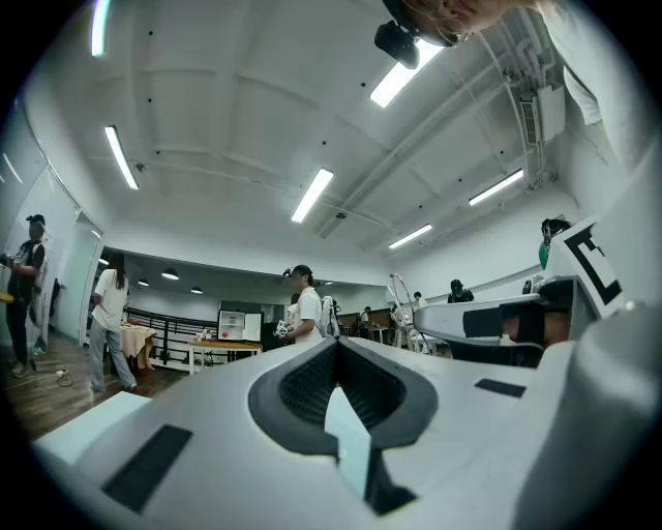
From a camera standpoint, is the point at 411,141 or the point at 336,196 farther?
the point at 336,196

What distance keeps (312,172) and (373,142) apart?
121.0 centimetres

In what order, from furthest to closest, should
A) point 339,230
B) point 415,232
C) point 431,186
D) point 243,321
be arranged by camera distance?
1. point 339,230
2. point 415,232
3. point 431,186
4. point 243,321

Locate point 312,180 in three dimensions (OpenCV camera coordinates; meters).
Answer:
(-0.280, -1.091, 1.945)

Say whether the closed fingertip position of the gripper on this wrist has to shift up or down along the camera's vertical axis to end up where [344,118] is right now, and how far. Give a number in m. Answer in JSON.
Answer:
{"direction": "up", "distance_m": 2.180}

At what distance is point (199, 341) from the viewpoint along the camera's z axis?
156.5 cm

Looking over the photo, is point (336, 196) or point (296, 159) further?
point (336, 196)

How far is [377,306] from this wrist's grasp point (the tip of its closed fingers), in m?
5.287

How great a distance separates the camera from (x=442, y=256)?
3.919 meters

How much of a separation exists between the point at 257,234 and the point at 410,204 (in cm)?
368.5

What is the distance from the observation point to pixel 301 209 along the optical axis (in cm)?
242.1

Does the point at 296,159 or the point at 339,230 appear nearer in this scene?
the point at 296,159

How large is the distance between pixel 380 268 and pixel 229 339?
4.519m

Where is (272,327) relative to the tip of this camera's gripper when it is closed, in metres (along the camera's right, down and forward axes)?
(-1.150, 1.173, 2.568)

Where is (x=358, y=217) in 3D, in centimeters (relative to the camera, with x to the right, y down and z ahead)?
(61.1, -109.9, 378.2)

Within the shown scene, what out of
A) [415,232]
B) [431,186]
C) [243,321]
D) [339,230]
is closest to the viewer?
[243,321]

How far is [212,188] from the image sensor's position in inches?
103.43

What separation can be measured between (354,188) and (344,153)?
81.1cm

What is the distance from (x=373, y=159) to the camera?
248.6 cm

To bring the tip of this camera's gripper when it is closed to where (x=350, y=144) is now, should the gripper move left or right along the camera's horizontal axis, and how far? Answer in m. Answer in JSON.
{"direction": "right", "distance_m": 0.261}

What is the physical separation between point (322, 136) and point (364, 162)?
88.4 centimetres

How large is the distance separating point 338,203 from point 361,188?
2.088ft

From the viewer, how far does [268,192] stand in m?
2.981

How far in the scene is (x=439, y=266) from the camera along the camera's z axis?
3.946 metres

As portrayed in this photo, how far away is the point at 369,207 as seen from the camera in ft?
11.497

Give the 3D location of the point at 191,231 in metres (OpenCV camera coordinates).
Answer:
(-3.060, -0.661, 2.653)

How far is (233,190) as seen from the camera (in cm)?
283.8
